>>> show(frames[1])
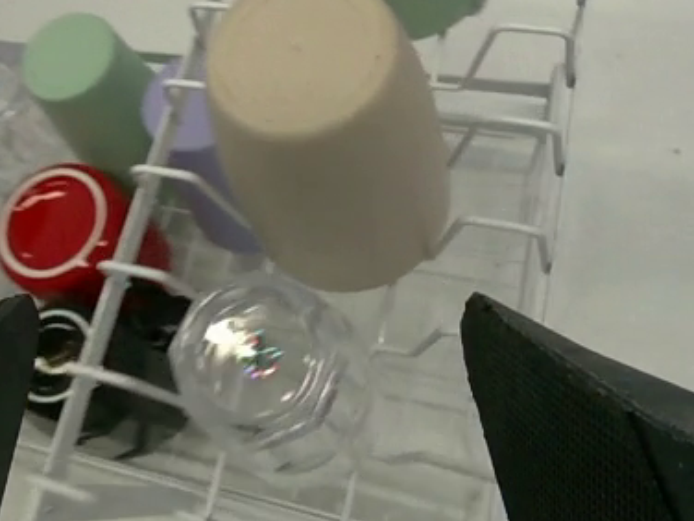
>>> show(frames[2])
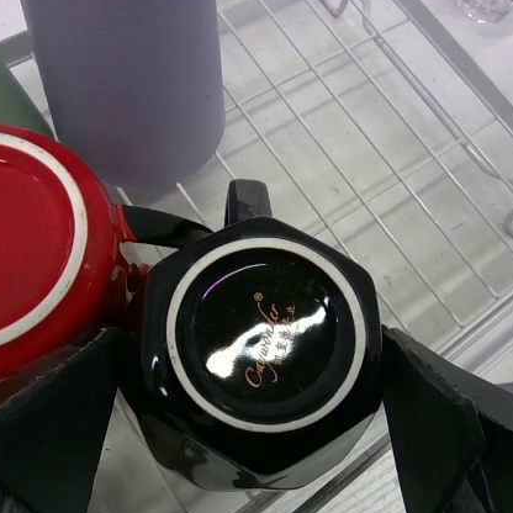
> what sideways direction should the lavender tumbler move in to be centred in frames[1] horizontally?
right
